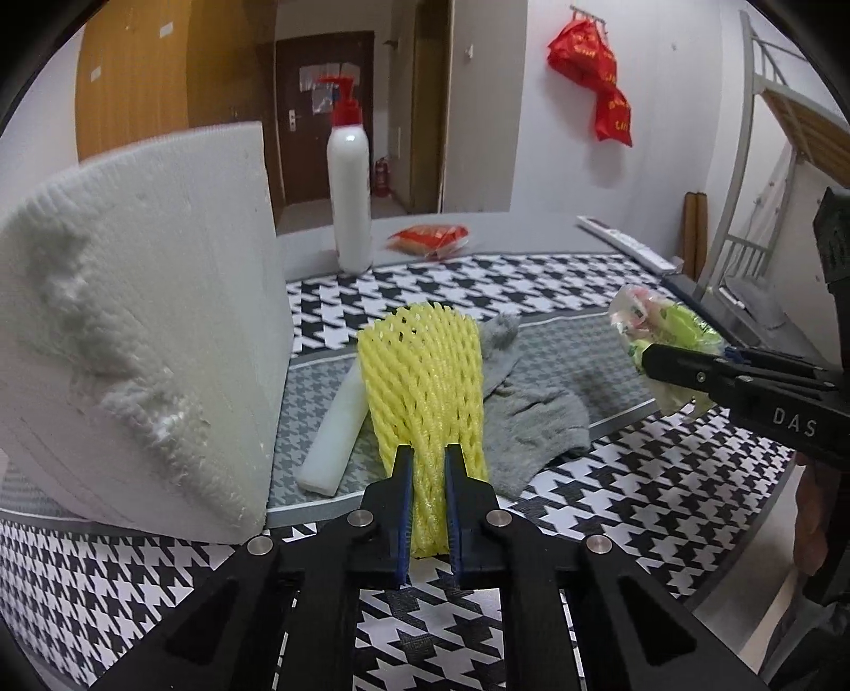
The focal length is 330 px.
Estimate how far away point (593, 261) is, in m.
0.368
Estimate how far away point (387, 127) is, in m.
2.836
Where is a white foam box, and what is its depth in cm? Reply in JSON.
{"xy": [199, 305], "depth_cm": 9.3}
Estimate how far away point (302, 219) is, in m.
2.699
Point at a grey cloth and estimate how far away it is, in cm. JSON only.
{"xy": [532, 426], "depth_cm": 17.1}
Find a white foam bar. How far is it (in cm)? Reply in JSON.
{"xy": [320, 473], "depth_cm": 14.8}
